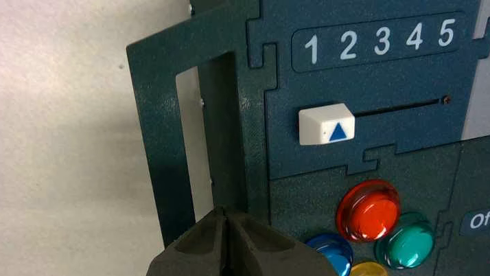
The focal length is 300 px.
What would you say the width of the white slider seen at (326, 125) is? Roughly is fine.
2 cm.
